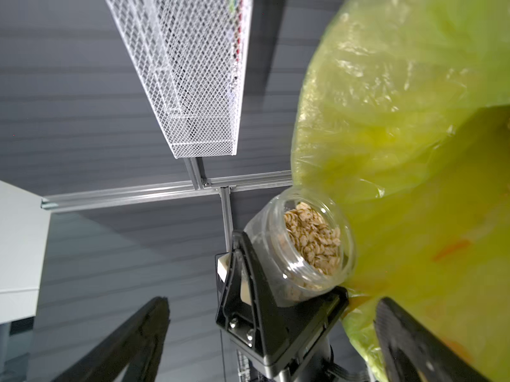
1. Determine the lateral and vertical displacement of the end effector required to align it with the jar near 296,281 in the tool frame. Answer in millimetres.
It's 15 mm right and 30 mm down.
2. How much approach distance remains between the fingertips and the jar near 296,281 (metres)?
0.041 m from the fingertips.
